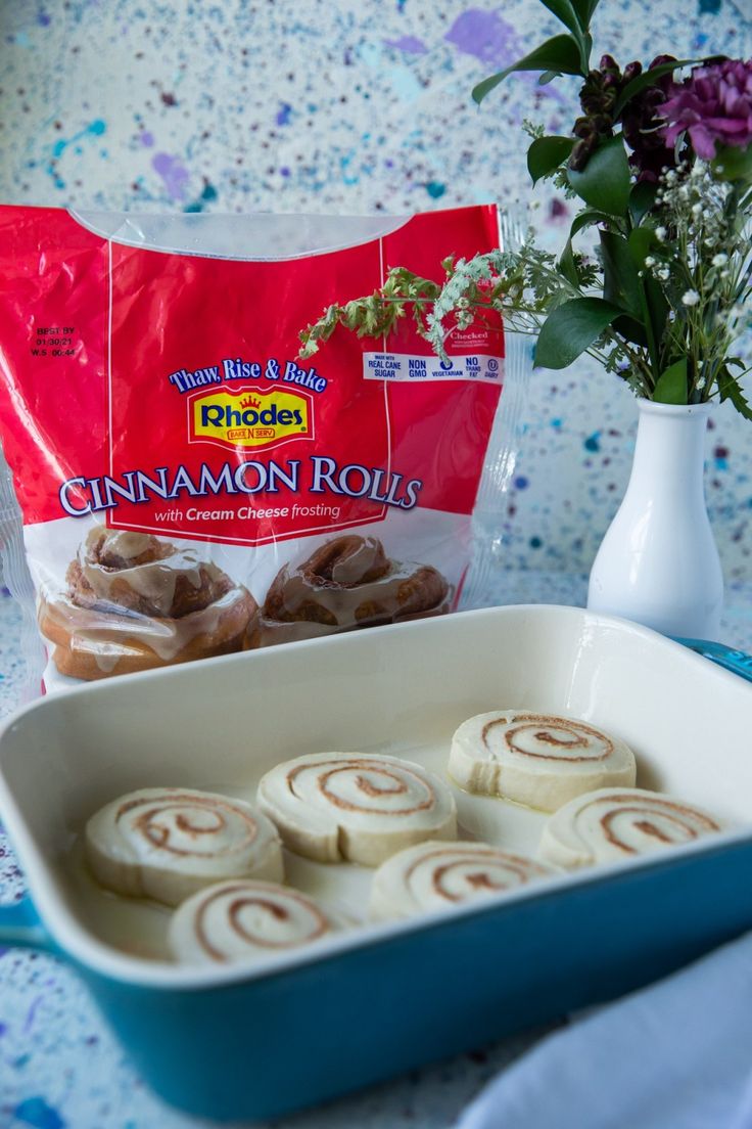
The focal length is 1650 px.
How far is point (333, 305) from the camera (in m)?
1.067
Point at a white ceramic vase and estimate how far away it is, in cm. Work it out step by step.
Location: (662, 531)
Endpoints: (657, 630), (668, 404)
Span in pixels = √((668 - 657)² + (630 - 404)²) = 226 px
True span ≈ 13.9 cm
Depth = focal length · true span / span in pixels = 1650 · 13.9 / 226 = 101.5 cm
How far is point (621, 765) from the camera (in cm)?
92.7
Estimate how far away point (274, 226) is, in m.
1.086
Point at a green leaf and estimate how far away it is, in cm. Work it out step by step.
Location: (537, 61)
Endpoints: (472, 89), (578, 47)
Span in pixels = √((578 - 472)² + (89 - 47)²) = 114 px
True span ≈ 6.6 cm
Depth = focal length · true span / span in pixels = 1650 · 6.6 / 114 = 95.5 cm
